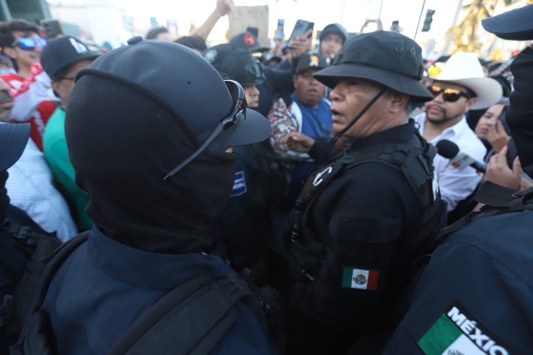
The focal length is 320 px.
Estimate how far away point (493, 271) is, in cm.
34.7
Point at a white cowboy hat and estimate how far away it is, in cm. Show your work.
Position in the image: (471, 79)
Edges: (447, 60), (498, 100)
Size in pixels = sqrt((498 - 447)**2 + (100 - 60)**2) = 65 px
Physical size ~ 25.2 cm
Depth = focal length * physical size / size in pixels = 320 * 25.2 / 65 = 124.1 cm
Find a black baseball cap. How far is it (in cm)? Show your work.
Position in the image: (180, 90)
Edges: (112, 50), (267, 138)
Size in pixels = sqrt((267 - 112)**2 + (138 - 50)**2) = 178 px
Physical size ~ 23.8 cm
Depth = focal length * physical size / size in pixels = 320 * 23.8 / 178 = 42.8 cm
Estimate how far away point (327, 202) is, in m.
0.704
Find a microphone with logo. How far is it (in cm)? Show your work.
Position in the image: (458, 157)
Edges: (436, 144), (484, 172)
Size in pixels = sqrt((484 - 436)**2 + (172 - 144)**2) = 56 px
Physical size ~ 17.2 cm
Depth = focal length * physical size / size in pixels = 320 * 17.2 / 56 = 98.3 cm
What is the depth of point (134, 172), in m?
0.396
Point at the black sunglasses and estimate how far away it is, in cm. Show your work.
Position in the image: (222, 125)
Edges: (166, 179), (243, 89)
Size in pixels = sqrt((243 - 166)**2 + (179 - 89)**2) = 118 px
Physical size ~ 18.2 cm
Depth = focal length * physical size / size in pixels = 320 * 18.2 / 118 = 49.4 cm
